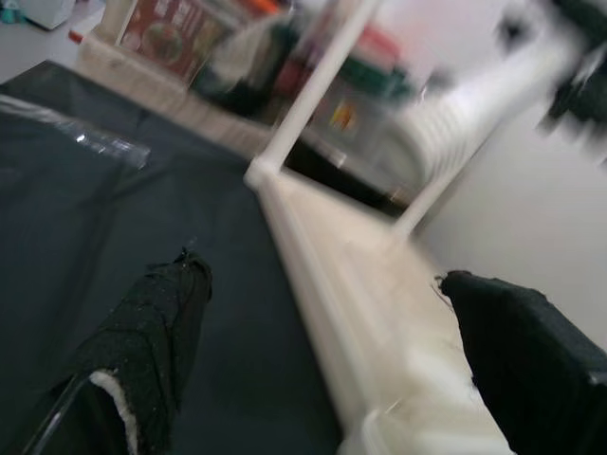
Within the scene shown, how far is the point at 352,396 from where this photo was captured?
1.035 feet

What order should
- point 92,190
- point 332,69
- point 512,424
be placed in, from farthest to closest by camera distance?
1. point 332,69
2. point 92,190
3. point 512,424

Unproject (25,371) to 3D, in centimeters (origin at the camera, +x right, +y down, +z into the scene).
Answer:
(-15.4, 8.0, 21.0)

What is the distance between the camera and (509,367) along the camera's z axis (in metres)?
0.08

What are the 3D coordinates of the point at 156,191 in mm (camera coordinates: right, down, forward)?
(-171, -40, 441)

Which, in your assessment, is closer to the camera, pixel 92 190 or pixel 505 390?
pixel 505 390

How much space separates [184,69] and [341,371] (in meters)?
0.87

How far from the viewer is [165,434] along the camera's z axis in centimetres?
7.1

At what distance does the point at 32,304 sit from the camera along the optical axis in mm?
242

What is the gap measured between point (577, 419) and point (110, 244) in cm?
33.9

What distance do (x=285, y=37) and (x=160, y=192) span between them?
30.96 inches

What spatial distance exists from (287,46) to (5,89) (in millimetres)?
775

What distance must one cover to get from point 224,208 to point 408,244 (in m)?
0.41

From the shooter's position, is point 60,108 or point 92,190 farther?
point 60,108

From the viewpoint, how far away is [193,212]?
1.472 feet

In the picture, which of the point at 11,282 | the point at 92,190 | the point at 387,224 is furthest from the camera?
the point at 387,224

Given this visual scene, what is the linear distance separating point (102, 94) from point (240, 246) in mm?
372

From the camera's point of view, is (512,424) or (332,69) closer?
(512,424)

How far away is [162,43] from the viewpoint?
90.9 cm

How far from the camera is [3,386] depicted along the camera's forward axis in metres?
0.20

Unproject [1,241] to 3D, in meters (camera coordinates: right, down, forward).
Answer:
(-0.213, 0.010, 0.267)

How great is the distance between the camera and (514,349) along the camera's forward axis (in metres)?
0.07

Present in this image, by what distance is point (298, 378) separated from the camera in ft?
1.05
